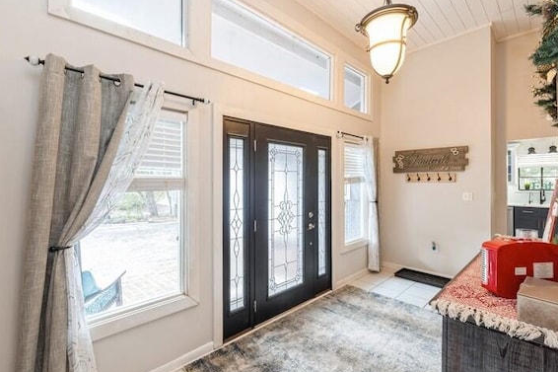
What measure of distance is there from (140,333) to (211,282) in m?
0.59

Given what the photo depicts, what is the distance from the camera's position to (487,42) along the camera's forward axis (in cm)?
345

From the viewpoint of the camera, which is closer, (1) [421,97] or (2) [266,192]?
(2) [266,192]

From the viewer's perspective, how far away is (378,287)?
362 centimetres

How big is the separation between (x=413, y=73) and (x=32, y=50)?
4.44 metres

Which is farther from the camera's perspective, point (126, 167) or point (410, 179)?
point (410, 179)

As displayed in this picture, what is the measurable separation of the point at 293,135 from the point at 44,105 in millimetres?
2058

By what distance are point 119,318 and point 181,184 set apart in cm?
100

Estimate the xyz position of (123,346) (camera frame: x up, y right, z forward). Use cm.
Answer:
(-110, -106, 193)

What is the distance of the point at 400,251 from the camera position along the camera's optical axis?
4.30 meters

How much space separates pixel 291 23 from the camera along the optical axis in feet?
9.87

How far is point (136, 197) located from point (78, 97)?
0.73 meters

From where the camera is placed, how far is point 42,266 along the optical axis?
1.55 meters

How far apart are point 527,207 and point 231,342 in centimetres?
524

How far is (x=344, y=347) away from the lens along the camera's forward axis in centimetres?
236

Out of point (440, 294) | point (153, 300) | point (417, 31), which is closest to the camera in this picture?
point (440, 294)

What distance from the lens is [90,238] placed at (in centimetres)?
185

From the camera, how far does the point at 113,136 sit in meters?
1.75

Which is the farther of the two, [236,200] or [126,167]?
[236,200]

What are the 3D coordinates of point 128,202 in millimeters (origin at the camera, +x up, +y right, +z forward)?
(-118, -1066, 1995)

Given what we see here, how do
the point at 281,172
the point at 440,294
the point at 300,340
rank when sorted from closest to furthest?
the point at 440,294, the point at 300,340, the point at 281,172

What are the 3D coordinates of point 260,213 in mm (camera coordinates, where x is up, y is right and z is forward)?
(-274, -176, 2738)

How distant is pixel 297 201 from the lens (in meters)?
3.14
